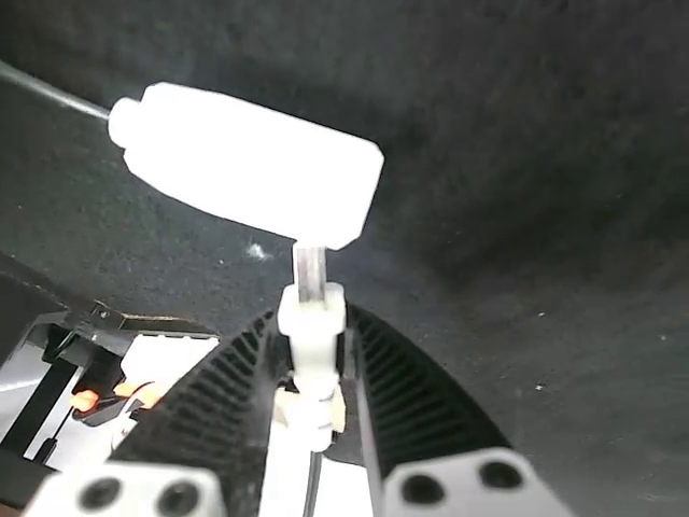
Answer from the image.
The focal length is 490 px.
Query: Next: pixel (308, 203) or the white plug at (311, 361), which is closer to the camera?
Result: Pixel (308, 203).
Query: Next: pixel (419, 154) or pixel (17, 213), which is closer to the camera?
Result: Pixel (419, 154).
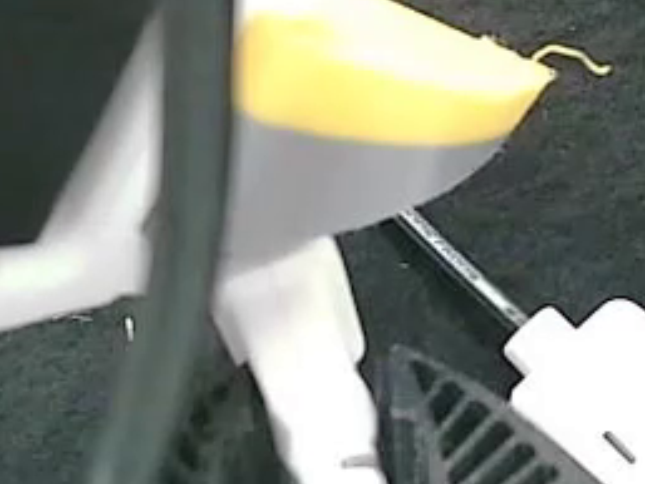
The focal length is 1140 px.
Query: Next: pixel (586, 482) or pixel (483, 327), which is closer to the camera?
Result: Pixel (586, 482).
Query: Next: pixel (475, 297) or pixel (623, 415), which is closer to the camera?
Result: Pixel (623, 415).
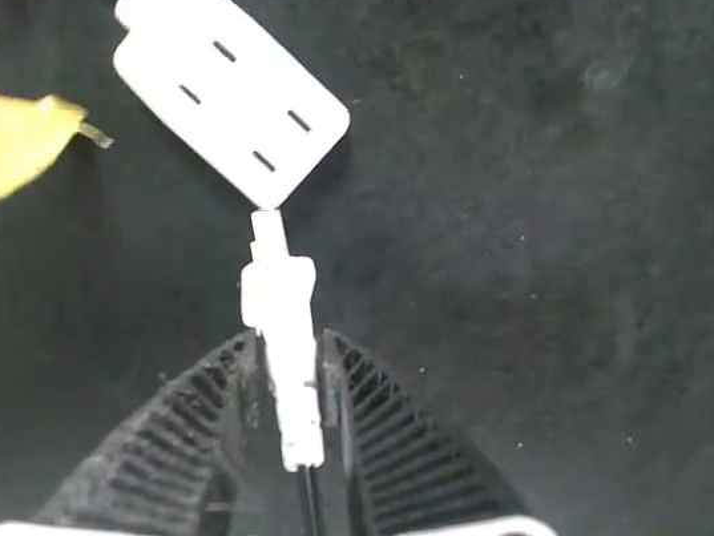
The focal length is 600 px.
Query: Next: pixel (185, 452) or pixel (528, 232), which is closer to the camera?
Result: Pixel (185, 452).
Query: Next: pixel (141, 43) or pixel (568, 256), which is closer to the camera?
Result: Pixel (141, 43).
